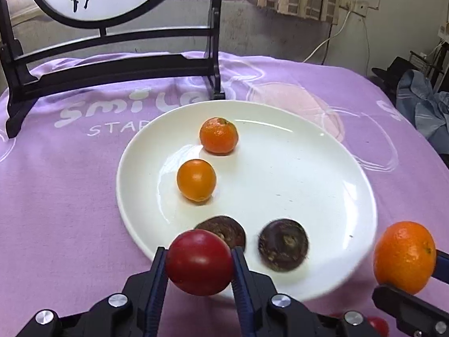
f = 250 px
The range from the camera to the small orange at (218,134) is 25cm.
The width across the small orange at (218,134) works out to 4cm.
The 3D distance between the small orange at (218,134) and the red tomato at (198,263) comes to 18cm.
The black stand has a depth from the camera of 32cm.
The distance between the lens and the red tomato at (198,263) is 10cm.
